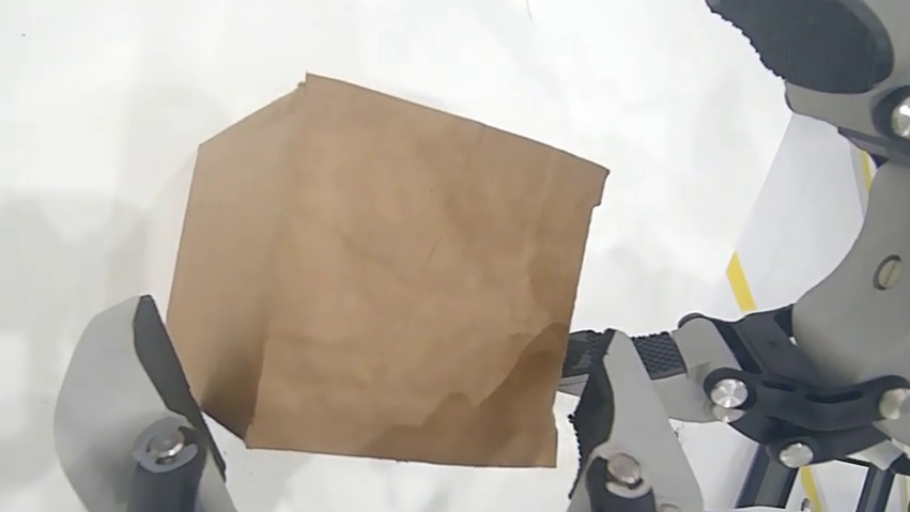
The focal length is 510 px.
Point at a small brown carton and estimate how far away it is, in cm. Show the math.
Pixel: (386, 291)
Opposite edges: (347, 455), (412, 103)
Apparent size = √((412 - 347)² + (455 - 103)²) = 358 px
Physical size ≈ 7.9 cm
Depth = focal length · physical size / apparent size = 510 · 7.9 / 358 = 11.3 cm
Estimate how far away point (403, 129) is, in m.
0.112
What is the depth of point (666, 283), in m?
0.380
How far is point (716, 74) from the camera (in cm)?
39.8
